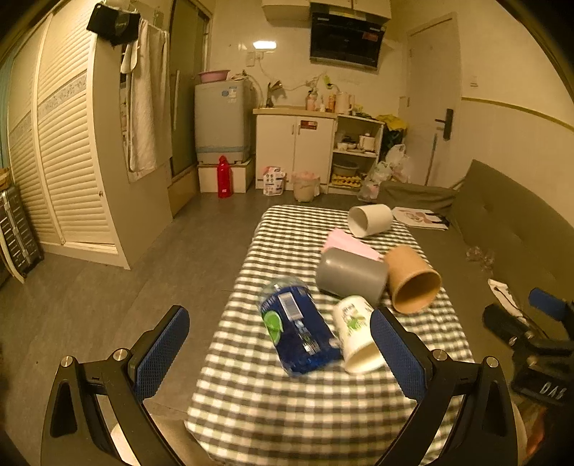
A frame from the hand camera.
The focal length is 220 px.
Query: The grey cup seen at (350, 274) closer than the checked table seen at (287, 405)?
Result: No
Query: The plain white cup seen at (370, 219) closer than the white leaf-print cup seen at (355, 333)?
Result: No
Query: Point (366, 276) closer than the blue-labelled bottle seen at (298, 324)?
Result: No
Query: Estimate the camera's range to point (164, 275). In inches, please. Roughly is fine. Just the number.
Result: 42
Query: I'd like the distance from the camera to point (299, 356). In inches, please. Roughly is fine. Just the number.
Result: 8
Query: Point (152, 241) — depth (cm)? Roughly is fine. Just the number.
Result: 131
